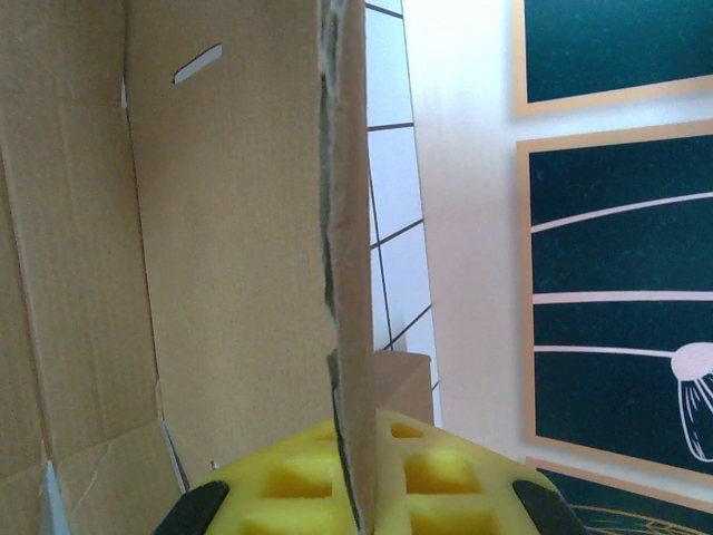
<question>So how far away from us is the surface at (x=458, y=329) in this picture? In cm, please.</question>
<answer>49.7 cm</answer>
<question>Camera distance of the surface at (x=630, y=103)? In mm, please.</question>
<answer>351 mm</answer>
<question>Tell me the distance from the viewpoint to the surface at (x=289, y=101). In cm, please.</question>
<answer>13.9 cm</answer>
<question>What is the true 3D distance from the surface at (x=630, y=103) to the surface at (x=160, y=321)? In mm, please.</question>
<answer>380 mm</answer>
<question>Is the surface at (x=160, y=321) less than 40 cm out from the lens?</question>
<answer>yes</answer>
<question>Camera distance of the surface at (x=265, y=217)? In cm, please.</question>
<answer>15.2 cm</answer>
